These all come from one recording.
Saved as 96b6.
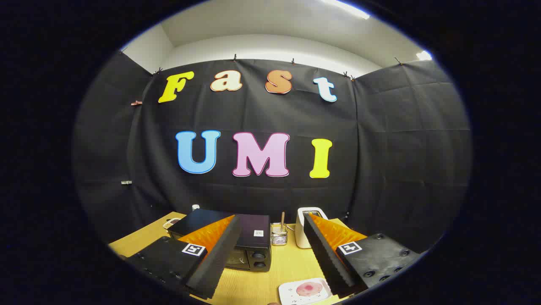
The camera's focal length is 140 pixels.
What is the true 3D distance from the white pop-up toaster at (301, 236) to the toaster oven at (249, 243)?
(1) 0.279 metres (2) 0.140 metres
1
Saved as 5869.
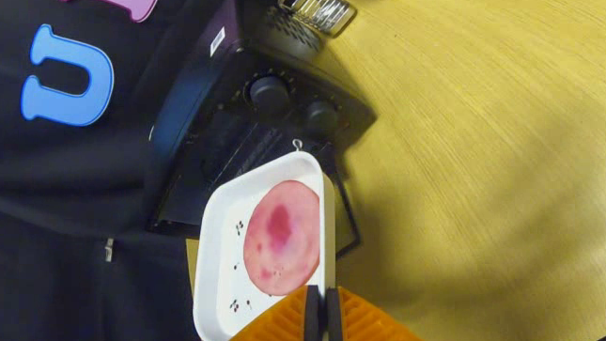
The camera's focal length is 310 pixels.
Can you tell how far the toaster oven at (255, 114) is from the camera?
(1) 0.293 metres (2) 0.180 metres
1
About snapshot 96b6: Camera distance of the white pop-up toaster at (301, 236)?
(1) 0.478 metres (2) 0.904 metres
1
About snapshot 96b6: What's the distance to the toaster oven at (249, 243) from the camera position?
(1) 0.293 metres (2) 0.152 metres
1
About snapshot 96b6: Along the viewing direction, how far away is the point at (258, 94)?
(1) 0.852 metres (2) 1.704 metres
1
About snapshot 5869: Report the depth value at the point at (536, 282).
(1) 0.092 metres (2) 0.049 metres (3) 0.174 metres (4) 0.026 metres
3
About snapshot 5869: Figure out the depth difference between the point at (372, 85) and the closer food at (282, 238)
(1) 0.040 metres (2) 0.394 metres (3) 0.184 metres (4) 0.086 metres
3
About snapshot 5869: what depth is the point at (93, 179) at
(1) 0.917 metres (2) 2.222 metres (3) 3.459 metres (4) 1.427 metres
1
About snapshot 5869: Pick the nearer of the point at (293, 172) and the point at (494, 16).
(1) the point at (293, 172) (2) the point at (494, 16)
1
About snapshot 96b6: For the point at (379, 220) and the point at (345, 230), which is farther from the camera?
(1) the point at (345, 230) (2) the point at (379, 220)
2
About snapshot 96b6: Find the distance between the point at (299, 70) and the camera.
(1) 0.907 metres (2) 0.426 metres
1
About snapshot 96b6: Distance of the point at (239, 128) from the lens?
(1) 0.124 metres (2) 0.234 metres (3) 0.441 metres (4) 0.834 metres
4
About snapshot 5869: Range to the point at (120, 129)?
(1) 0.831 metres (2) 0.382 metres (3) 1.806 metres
1
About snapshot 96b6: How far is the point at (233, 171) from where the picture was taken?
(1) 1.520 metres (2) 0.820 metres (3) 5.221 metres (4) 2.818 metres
2
